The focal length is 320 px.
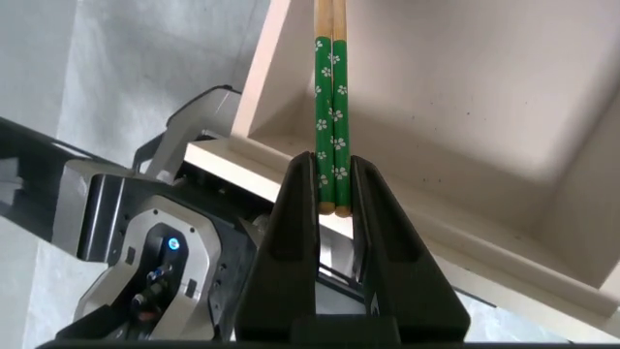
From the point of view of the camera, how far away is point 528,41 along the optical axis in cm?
35.8

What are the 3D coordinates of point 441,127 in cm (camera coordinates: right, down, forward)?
(16.7, -5.8, 40.2)

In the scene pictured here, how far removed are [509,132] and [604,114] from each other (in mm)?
85

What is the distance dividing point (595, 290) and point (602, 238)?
46 mm

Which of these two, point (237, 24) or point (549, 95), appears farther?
point (237, 24)

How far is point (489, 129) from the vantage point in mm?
386

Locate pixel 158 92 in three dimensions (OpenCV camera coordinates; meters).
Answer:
(-0.432, -0.232, 0.910)

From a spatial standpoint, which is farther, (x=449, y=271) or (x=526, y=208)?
(x=526, y=208)

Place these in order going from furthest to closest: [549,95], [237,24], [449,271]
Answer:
[237,24]
[549,95]
[449,271]

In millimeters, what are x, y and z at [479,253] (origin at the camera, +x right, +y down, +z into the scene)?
(140, 66, 261)

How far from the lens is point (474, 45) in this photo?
0.374 meters

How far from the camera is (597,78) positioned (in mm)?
347

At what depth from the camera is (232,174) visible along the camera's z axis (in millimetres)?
264

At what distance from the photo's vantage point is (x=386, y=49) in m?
0.401

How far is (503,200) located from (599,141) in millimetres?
114

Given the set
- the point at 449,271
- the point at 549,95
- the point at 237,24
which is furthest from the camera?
the point at 237,24

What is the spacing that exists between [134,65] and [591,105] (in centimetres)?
101.9

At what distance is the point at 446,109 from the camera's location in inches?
15.58

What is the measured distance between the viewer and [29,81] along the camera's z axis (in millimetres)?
923

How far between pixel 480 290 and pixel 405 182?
200 mm

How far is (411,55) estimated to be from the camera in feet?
1.294

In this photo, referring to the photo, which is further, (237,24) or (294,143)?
(237,24)

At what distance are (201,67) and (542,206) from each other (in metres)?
0.804
